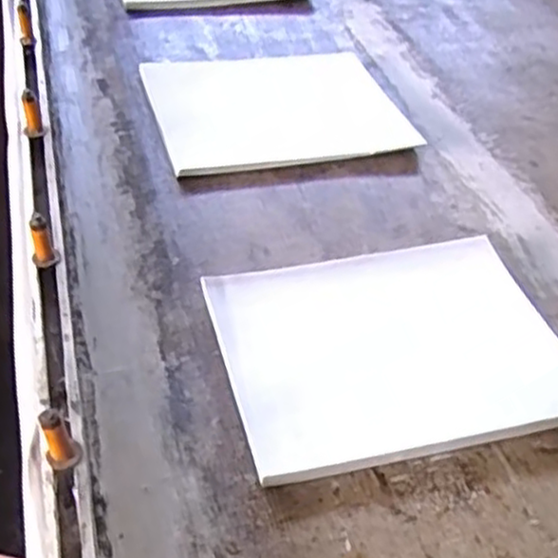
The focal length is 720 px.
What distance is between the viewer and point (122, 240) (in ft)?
2.190

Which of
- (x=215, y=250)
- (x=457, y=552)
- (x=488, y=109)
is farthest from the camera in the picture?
(x=488, y=109)

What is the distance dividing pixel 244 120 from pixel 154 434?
0.418 meters

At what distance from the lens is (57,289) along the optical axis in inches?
22.89

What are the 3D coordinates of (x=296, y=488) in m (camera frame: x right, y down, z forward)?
(0.012, 0.144, 0.491)

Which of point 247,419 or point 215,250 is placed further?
point 215,250

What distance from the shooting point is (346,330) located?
59.9cm

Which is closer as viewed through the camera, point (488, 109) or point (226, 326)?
point (226, 326)

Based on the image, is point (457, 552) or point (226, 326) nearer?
point (457, 552)

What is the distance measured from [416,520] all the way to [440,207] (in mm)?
354

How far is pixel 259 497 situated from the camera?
1.597ft

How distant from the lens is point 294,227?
27.58 inches

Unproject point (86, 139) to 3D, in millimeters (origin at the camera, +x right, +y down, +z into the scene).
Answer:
(-205, -148, 785)

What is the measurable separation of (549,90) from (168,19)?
518 millimetres

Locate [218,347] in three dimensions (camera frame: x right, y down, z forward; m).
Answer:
(-0.048, 0.055, 0.577)

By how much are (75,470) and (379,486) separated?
0.204 metres

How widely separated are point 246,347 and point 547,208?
1.237ft

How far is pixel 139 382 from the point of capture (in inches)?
21.76

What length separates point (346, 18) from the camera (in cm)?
105.0

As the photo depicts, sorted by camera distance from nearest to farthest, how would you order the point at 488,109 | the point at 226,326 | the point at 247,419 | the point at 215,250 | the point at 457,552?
the point at 457,552, the point at 247,419, the point at 226,326, the point at 215,250, the point at 488,109

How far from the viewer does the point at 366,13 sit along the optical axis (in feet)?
3.506

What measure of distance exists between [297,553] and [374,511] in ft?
0.203

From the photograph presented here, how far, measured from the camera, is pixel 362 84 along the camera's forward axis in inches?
35.72
